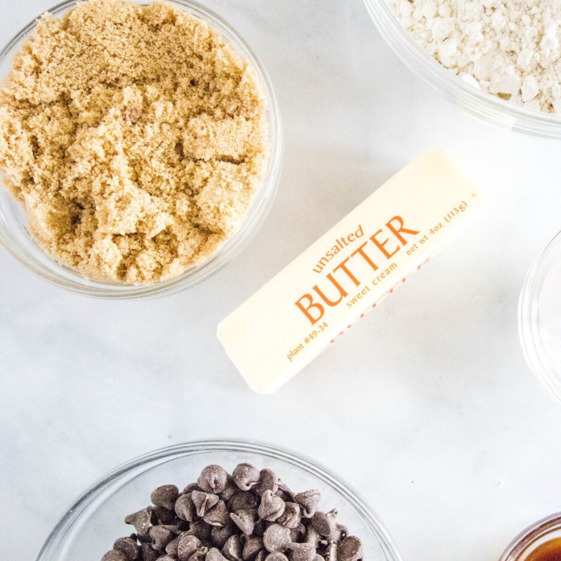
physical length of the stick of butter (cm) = 11.3
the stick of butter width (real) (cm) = 3.2
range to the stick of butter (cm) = 32.3
